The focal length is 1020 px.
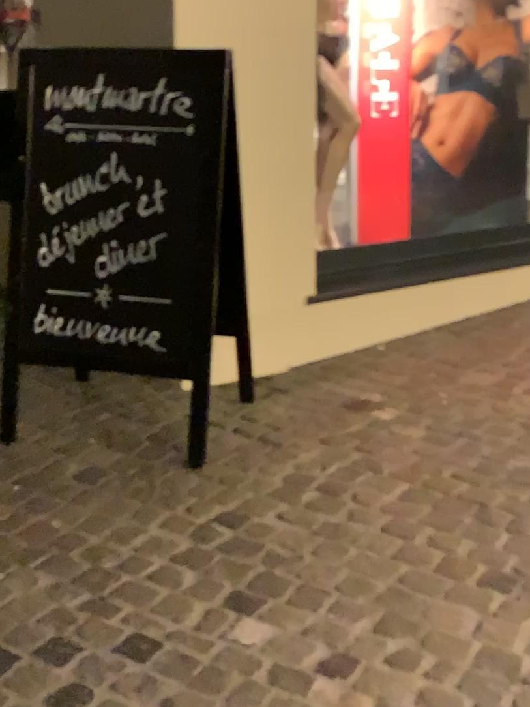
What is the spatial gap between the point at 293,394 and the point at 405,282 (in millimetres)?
992

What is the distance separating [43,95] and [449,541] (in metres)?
1.77

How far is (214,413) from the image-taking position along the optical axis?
3565 millimetres

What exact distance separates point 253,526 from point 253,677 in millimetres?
658

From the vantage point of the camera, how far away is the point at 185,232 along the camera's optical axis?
3.01 metres

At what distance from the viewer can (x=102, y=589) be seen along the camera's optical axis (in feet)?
8.00

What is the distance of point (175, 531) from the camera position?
2.72m

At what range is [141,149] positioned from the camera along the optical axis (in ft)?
9.92

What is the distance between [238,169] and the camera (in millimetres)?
3687

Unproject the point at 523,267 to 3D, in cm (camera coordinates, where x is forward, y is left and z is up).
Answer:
(493, -123, 42)

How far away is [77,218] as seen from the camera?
3.13 metres

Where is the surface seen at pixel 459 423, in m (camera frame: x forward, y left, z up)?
(3.47, -0.64, -0.23)

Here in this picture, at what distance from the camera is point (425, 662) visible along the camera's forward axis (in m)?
2.18

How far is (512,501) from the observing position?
289 cm

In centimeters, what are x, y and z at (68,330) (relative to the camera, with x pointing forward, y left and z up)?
(316, 61, 7)
